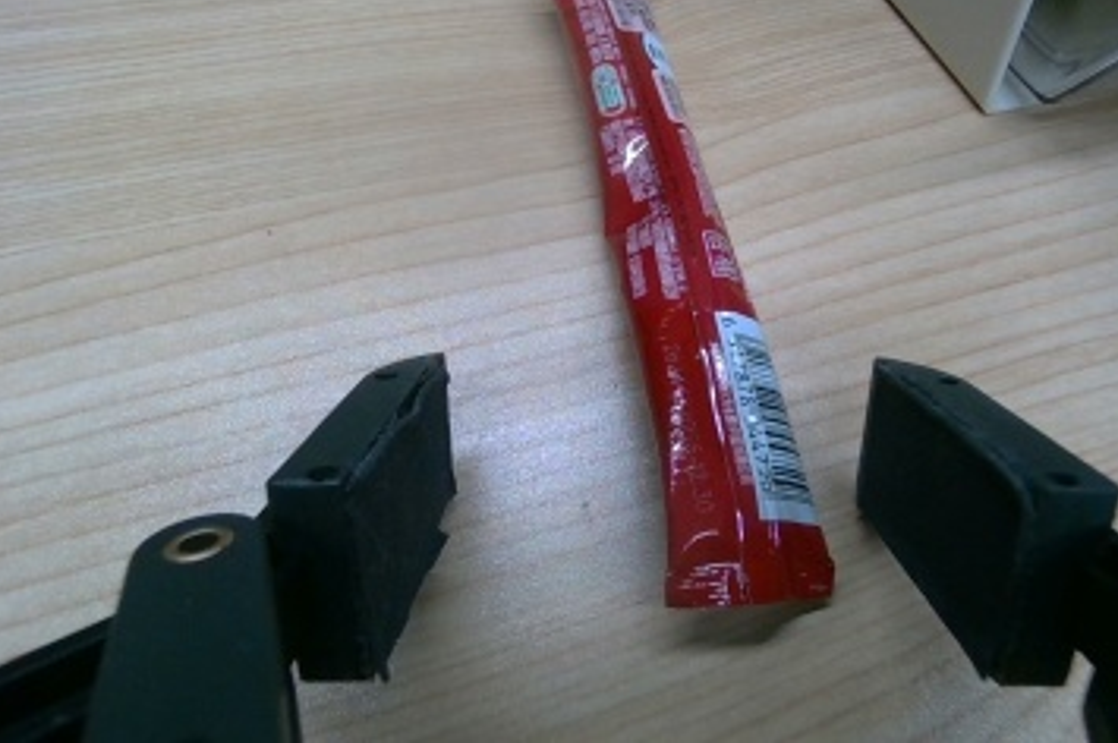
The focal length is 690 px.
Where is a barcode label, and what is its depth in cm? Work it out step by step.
Position in the image: (760, 410)
Edge pixels: (730, 313), (790, 522)
Size in the image = sqrt((790 - 730)^2 + (522 - 313)^2) = 217 px
Actual size: about 3.4 cm
Depth = focal length * actual size / size in the image = 690 * 3.4 / 217 = 10.8 cm
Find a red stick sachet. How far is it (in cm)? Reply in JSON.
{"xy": [747, 552], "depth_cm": 9.2}
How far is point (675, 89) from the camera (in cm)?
13.9
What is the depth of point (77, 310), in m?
0.123
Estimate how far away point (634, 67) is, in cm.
14.0
